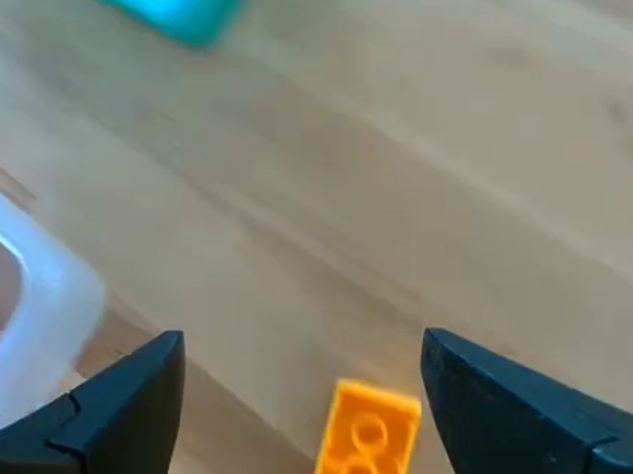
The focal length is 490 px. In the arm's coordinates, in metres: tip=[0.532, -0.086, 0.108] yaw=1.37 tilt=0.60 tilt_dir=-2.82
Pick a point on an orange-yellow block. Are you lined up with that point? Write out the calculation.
Orange-yellow block: pixel (363, 455)
Going straight down, the gripper lands at: (366, 347)
Error right in the picture ~ 0.000 m
Error up in the picture ~ -0.040 m
Picture right, in the arm's axes = (cos(yaw), sin(yaw)) = (cos(1.37), sin(1.37)) = (0.199, 0.980)
Picture up, in the arm's axes = (-sin(yaw), cos(yaw)) = (-0.980, 0.199)
Move = error right * picture right + error up * picture up = 0.000 * (0.199, 0.980) + (-0.040) * (-0.980, 0.199) = (0.039, -0.008) m
Goal = tip + move = (0.532, -0.086) + (0.039, -0.008) = (0.571, -0.094) m
Length of the move = sqrt(0.039**2 + (-0.008)**2) = 0.040 m
Lined up (within 0.02 m)? 0.040 >= 0.02, so no
